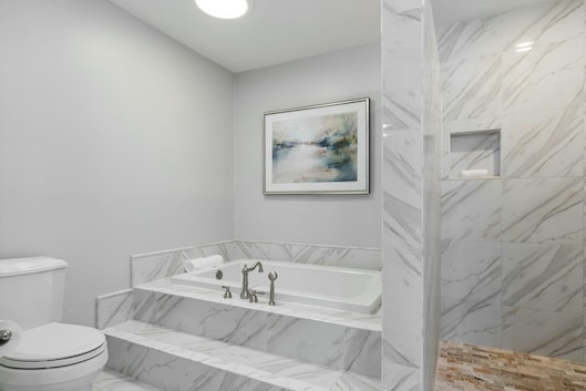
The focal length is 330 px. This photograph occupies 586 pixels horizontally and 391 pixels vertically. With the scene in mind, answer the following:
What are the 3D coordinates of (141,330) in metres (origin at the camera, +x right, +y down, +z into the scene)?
(-1.09, 0.97, 2.40)

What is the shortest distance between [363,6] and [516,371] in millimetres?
2748

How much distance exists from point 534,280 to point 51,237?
3.31 metres

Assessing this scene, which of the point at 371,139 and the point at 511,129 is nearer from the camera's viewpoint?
the point at 511,129

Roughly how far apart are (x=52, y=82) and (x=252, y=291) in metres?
1.87

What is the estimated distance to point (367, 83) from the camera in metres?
3.06

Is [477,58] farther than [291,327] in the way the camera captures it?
Yes

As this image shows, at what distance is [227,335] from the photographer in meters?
2.20

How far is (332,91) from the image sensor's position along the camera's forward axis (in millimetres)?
3211

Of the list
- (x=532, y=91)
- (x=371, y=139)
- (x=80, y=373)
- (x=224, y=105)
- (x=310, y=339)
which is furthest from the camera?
(x=224, y=105)

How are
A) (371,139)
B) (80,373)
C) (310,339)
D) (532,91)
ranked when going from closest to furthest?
(80,373) < (310,339) < (532,91) < (371,139)

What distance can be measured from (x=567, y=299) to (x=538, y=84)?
1.54 meters

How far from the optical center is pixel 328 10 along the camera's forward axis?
255cm

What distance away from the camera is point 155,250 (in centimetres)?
283

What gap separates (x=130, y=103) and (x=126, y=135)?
0.26 meters

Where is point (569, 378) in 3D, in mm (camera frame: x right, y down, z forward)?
(1754, 1157, 2056)

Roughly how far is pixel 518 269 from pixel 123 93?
3.26m

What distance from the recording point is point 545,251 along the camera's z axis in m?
2.35

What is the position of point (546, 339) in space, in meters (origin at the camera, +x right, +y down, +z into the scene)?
(1.83, 1.04, 2.34)

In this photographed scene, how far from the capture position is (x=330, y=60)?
323 centimetres

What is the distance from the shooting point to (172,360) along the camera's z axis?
6.60ft

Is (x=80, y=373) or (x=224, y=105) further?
(x=224, y=105)

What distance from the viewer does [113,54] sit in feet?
8.31
